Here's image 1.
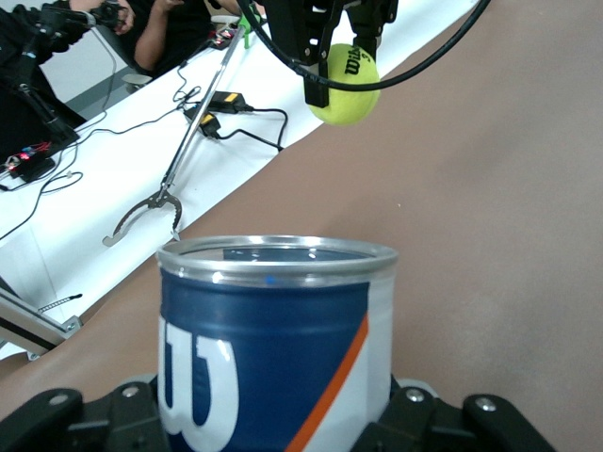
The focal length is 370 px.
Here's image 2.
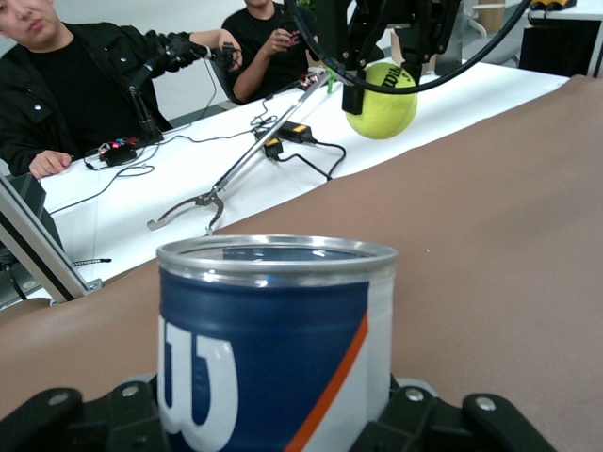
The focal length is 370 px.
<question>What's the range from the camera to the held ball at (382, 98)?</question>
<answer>I'd say 33.2 cm.</answer>
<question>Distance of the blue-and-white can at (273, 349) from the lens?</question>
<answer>Estimated at 8.5 cm.</answer>
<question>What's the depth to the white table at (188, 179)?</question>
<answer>Depth: 86.0 cm.</answer>
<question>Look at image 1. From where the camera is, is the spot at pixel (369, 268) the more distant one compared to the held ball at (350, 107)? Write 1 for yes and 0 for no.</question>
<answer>0</answer>
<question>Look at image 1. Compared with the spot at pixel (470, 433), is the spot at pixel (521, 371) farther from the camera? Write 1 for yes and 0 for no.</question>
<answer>1</answer>
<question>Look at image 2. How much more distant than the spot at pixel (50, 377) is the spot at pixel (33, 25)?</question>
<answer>64.0 cm behind.</answer>
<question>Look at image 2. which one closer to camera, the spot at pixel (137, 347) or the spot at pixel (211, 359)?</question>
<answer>The spot at pixel (211, 359), it seems.</answer>
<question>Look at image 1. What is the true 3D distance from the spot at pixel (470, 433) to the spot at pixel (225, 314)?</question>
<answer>Roughly 7.6 cm in a straight line.</answer>
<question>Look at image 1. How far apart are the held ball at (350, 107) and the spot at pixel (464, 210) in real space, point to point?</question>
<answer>My estimate is 27.0 cm.</answer>
